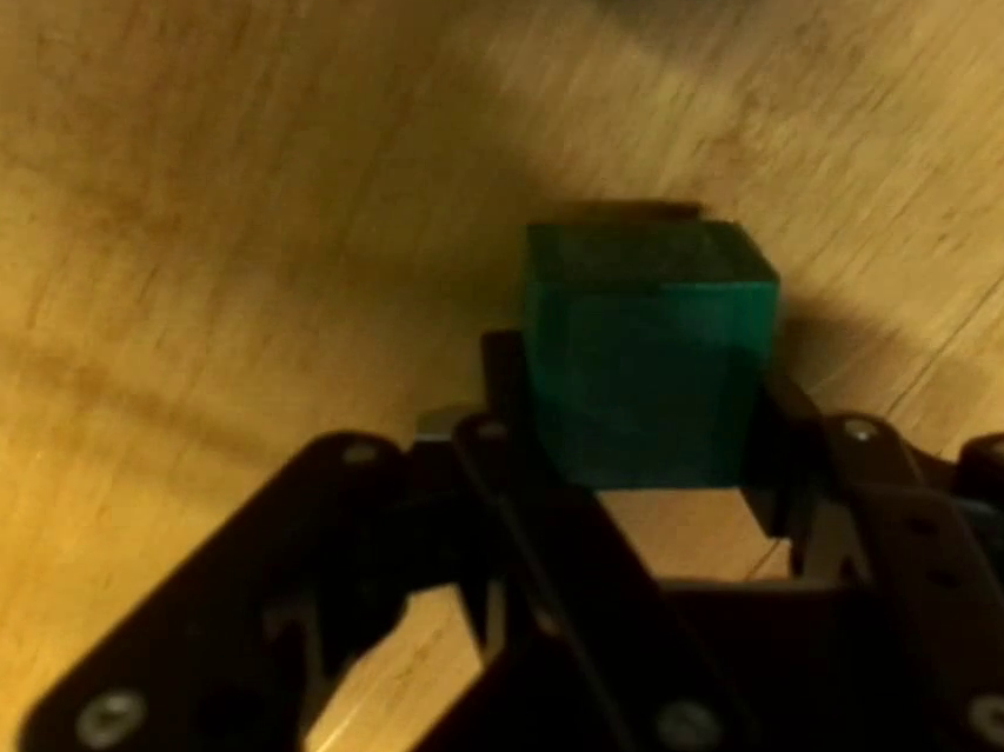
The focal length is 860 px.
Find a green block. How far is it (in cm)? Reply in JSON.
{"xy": [650, 313], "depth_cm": 13.2}
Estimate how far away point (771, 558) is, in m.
0.185
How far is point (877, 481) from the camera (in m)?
0.110
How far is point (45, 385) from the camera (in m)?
0.151
